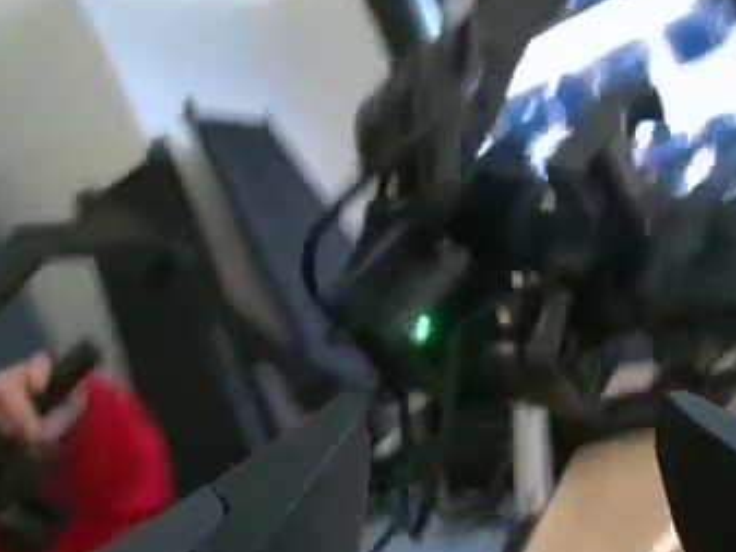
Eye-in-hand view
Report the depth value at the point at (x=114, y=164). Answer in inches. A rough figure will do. Around 103 inches.
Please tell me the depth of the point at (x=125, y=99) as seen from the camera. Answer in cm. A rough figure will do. It's roughly 256 centimetres from the lens.
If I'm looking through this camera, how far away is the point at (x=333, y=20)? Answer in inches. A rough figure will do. 121 inches.
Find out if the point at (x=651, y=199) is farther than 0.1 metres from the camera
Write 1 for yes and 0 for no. 1
